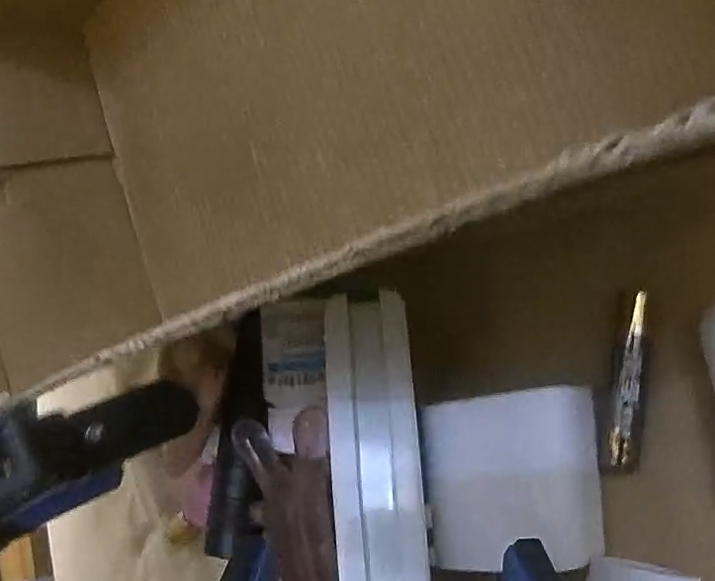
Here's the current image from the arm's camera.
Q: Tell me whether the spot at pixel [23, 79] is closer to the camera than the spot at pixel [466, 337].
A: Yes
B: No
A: B
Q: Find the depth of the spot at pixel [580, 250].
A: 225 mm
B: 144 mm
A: B
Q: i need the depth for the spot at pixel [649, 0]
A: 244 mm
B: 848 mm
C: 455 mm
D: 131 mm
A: D
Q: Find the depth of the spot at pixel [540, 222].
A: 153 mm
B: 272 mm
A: A
